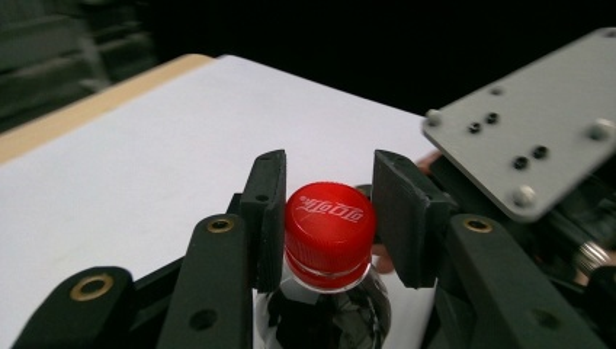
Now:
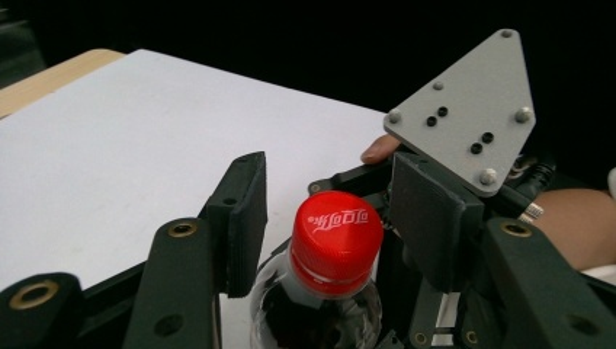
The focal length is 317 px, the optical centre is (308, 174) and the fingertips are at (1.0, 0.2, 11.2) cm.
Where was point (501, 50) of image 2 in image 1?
[597, 52]
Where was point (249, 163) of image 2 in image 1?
[272, 161]
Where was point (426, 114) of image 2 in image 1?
[472, 119]
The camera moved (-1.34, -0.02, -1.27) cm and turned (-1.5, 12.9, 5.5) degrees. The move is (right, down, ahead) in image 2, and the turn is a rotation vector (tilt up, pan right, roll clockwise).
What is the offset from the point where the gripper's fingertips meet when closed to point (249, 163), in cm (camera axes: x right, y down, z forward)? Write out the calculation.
In image 1: (272, 161)
Lens distortion: small
With the camera's turn undone = (272, 161) rotated by (1.5, -12.9, -5.5) degrees = (195, 159)
Shift in x = 195 − 249 = -54 px
Pixels from centre = 195 − 308 = -113 px
Depth = (focal length × move right − pixels from centre × move ahead) ÷ shift = (317 × (-1.34) − (-113) × (-1.27)) ÷ (-54) = (-424.78 − 143.51) ÷ (-54) = -568.29 ÷ (-54) = 10.5 cm
Right of the camera = (x − centre x) × depth ÷ focal length = (249 − 308) × 10.5 ÷ 317 = -2.0 cm
Down from the camera = (y − centre y) × depth ÷ focal length = (163 − 174) × 10.5 ÷ 317 = -0.4 cm
From the fingertips = (right, down, depth) − fingertips = (-2.0, -0.4, 10.5) − (1.0, 0.2, 11.2) = (-3.0, -0.6, -0.7) cm
Is that point where the fingertips would close? maybe
